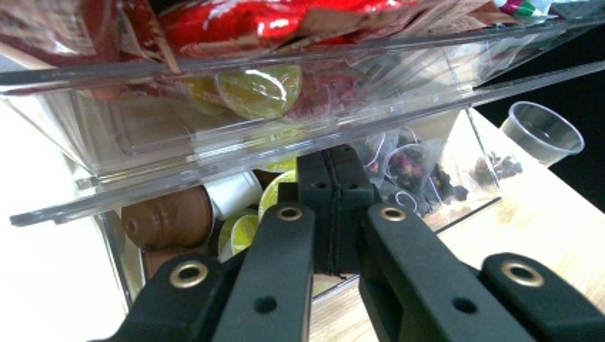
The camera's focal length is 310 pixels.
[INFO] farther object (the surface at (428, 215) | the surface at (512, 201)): the surface at (512, 201)
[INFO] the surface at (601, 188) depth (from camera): 482 mm
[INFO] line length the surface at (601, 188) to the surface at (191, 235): 614 mm
